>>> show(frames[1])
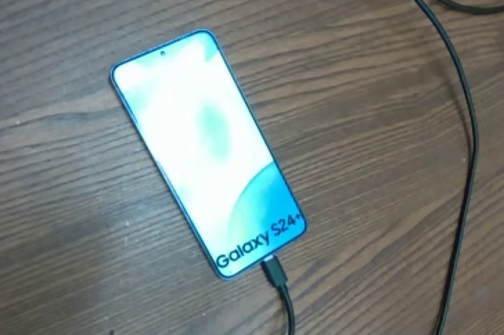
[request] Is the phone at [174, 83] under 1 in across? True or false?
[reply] false
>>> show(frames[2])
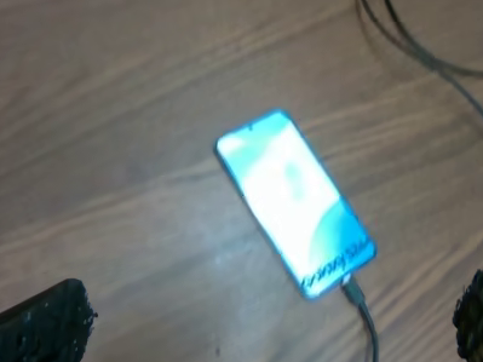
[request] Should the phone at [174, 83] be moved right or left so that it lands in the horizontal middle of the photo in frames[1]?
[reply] right
